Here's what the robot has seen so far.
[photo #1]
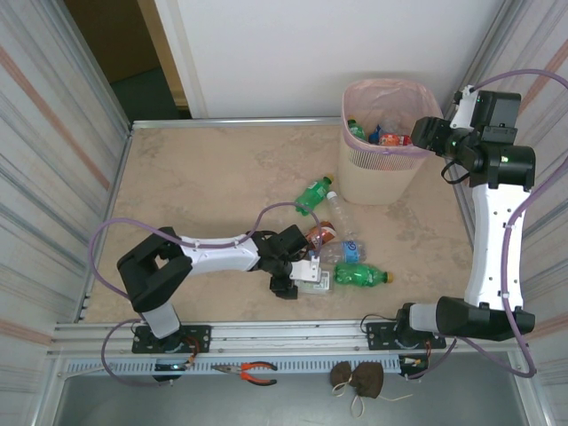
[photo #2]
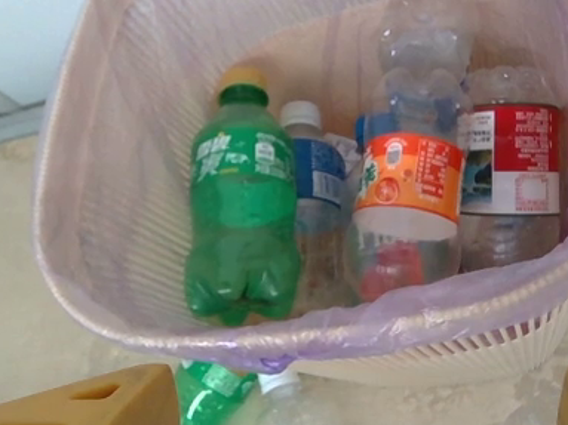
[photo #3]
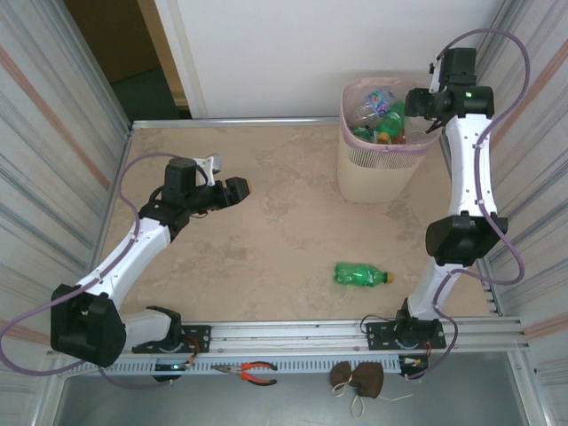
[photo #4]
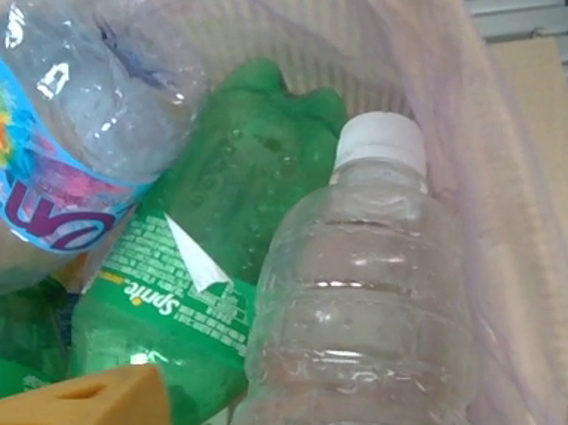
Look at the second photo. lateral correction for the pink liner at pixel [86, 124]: left
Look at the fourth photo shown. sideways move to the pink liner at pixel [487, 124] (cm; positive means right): 2.8
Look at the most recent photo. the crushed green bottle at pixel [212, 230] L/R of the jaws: left
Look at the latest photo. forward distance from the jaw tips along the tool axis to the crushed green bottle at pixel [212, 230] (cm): 8.6
